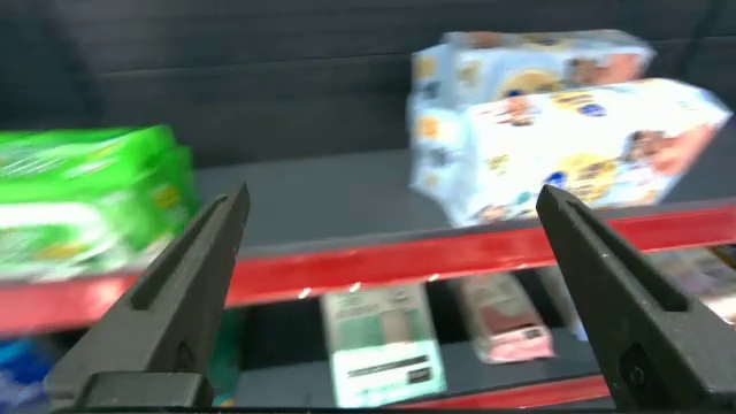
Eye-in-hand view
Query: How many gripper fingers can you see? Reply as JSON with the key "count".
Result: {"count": 2}
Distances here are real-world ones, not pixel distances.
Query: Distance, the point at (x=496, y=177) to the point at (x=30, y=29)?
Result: roughly 611 mm
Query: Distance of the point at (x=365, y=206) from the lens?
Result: 377 mm or so.
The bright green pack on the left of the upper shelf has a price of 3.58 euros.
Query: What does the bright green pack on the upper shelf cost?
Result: It costs 3.58 euros.
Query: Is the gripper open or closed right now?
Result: It's open.
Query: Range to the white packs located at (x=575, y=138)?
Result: Around 276 mm.
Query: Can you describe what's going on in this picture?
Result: A gripper faces dark shelves with red front edges. The upper shelf has a bright green pack on the left and patterned white and light blue packs on the right. More packages sit on the shelf below, and parts of the view are blurry.
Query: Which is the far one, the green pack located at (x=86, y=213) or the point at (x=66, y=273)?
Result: The point at (x=66, y=273) is more distant.
